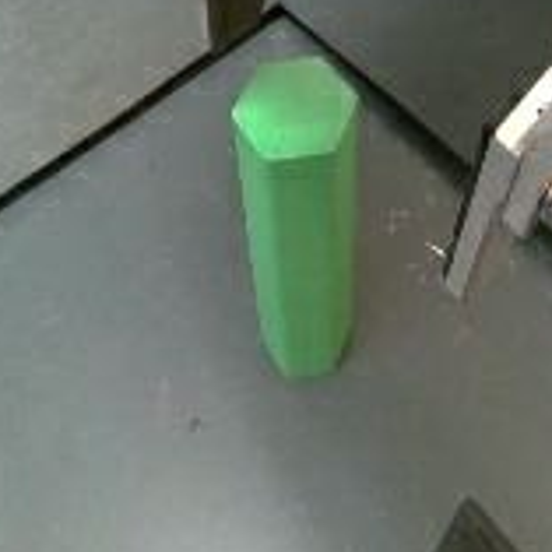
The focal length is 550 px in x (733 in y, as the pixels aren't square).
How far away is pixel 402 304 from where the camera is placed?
0.840ft

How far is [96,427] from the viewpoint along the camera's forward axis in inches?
9.47

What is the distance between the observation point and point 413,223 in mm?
278

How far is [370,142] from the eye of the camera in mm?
308

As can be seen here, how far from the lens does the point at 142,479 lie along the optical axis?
22.8cm

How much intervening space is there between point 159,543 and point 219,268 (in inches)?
3.94

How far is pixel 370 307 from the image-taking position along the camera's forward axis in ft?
0.843

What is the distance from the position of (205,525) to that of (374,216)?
139 mm

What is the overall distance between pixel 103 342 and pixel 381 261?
13.5cm

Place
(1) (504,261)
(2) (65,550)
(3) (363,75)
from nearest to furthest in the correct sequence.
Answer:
(2) (65,550)
(1) (504,261)
(3) (363,75)

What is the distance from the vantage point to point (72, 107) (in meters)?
0.313

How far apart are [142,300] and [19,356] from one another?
0.058m

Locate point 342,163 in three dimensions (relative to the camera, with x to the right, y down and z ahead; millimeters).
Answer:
(22, -27, 175)

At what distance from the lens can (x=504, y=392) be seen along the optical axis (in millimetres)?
231

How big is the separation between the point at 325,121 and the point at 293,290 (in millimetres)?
53

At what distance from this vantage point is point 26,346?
0.863 feet

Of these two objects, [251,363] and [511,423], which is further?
[251,363]

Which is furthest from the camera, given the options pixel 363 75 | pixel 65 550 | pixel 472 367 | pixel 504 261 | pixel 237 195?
pixel 363 75

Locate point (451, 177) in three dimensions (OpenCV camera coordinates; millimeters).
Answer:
(95, -40, 291)

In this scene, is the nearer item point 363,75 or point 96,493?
point 96,493

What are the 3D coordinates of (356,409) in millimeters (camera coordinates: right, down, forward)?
(34, 42, 234)

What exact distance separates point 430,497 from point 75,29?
26.1 cm

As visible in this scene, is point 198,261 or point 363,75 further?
point 363,75
